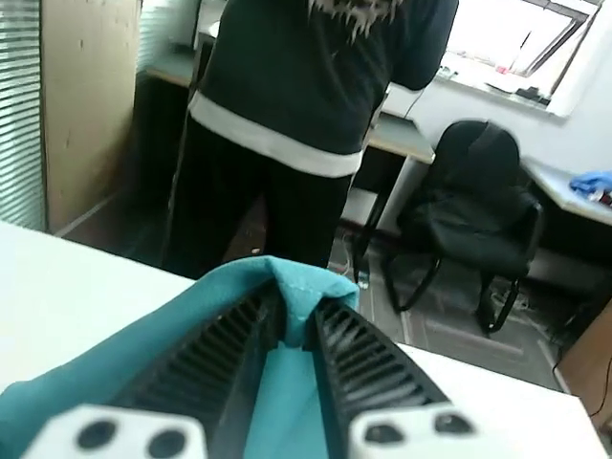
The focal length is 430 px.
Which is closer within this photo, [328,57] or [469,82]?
[328,57]

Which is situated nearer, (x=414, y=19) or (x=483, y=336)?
(x=414, y=19)

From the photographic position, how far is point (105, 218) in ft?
5.102

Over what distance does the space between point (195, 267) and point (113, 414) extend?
3.734ft

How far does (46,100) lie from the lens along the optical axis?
109.2cm

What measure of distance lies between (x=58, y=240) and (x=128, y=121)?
1.036 metres

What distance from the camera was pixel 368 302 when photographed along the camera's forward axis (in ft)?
6.419

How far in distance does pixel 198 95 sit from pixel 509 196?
160.4 cm

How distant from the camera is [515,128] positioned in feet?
6.810

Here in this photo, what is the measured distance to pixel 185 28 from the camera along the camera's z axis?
1.870 metres

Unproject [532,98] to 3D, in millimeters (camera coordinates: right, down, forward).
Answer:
(1006, -612, 2011)

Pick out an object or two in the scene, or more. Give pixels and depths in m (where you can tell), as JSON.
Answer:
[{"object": "teal shirt", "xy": [120, 358]}, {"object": "black chair", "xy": [469, 229], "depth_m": 1.946}]

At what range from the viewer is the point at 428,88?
2058 mm

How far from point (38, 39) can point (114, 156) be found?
53.0 centimetres

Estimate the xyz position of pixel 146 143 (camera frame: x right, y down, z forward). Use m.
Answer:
(-0.679, -0.346, 1.743)

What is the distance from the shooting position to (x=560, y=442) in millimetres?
572

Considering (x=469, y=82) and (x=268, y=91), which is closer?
(x=268, y=91)

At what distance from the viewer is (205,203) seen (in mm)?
1059
